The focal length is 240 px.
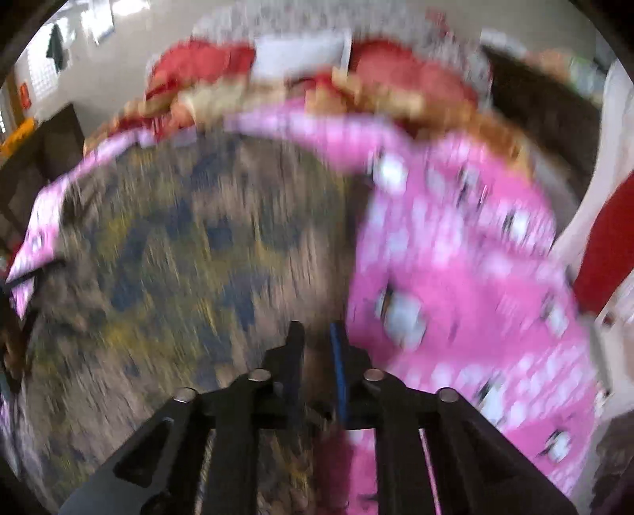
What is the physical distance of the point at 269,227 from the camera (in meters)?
0.167

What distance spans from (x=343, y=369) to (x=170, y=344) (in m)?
0.126

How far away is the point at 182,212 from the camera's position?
0.179 metres

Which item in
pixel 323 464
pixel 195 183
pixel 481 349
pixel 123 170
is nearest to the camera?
pixel 323 464

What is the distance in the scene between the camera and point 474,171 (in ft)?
0.965

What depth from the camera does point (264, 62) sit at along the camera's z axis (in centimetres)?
49.4

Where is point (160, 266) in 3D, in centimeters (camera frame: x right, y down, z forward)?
(-12.4, 0.1, 16.4)

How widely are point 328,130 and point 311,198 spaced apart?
4.23 inches

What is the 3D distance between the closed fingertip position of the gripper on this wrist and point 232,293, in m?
0.064

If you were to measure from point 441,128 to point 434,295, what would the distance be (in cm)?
32.7

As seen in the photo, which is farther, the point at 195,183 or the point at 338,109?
the point at 338,109

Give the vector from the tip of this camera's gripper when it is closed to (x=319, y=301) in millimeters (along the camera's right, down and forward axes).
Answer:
(0, -14, 22)

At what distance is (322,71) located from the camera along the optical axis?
313 millimetres

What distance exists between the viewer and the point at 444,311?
0.146 meters

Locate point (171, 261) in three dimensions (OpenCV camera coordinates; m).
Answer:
(-0.113, -0.003, 0.165)

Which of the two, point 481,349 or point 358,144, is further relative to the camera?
point 358,144

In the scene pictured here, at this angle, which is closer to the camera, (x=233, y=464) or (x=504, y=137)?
(x=233, y=464)

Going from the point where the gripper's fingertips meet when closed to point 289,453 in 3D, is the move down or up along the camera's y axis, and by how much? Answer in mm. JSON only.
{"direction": "down", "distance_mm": 73}

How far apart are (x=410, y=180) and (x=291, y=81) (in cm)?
28.8

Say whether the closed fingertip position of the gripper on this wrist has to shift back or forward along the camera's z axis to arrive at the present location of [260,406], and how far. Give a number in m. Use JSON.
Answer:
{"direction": "back", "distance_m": 0.064}

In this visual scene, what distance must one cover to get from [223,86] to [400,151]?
0.897 feet

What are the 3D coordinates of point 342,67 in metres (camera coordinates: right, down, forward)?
(0.073, -0.586, 0.542)

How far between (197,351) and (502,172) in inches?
16.86

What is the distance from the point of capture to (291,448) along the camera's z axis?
112mm

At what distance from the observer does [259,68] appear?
1.635 ft

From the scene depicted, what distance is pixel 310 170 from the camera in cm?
19.4

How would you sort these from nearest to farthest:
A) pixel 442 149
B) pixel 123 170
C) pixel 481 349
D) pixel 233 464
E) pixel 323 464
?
pixel 233 464 → pixel 323 464 → pixel 481 349 → pixel 123 170 → pixel 442 149
